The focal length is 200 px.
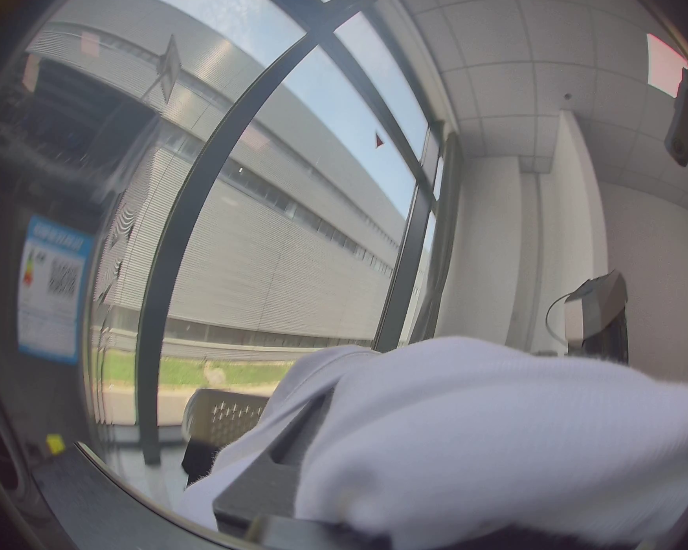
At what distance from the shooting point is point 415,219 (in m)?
1.67

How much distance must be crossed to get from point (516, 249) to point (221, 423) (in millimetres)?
2451

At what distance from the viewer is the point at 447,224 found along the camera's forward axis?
1816 mm

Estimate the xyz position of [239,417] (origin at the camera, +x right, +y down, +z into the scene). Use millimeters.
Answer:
(-339, 450, 522)

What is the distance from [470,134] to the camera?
185.5 centimetres

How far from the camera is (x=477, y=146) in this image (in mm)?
1963

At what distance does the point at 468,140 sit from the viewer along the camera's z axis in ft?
6.40

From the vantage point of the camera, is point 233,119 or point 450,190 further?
point 450,190

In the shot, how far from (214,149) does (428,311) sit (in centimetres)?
183.5

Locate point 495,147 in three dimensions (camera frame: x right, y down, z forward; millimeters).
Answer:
(1804, -1566, 1856)

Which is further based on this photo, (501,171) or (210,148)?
(501,171)

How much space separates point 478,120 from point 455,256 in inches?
61.80

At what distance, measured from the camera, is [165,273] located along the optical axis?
1.386ft

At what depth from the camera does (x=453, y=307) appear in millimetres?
1844

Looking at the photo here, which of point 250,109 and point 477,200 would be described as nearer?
point 250,109

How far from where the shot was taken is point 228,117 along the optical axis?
0.47m

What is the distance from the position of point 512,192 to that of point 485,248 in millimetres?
749

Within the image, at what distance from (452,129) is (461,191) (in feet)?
2.45

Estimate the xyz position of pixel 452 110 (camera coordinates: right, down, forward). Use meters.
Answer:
(1.143, -1.793, 1.675)

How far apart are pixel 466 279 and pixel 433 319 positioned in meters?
0.54

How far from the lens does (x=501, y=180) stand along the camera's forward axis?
1.81 m
